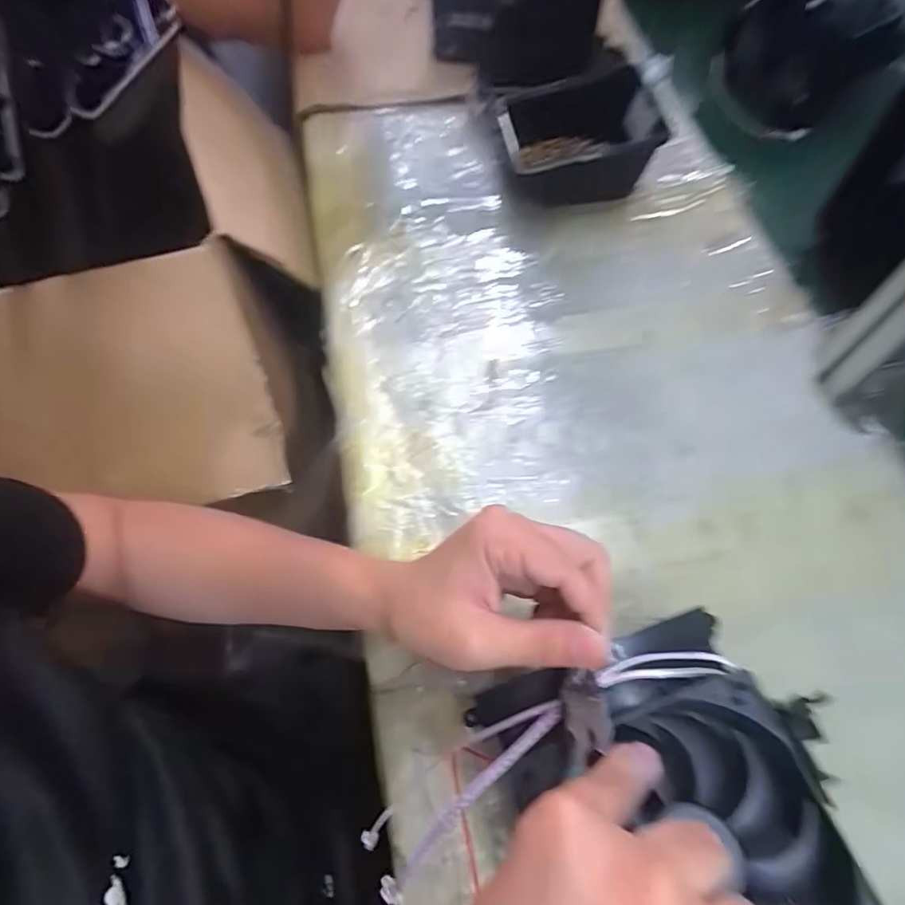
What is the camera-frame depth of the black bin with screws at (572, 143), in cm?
48.6
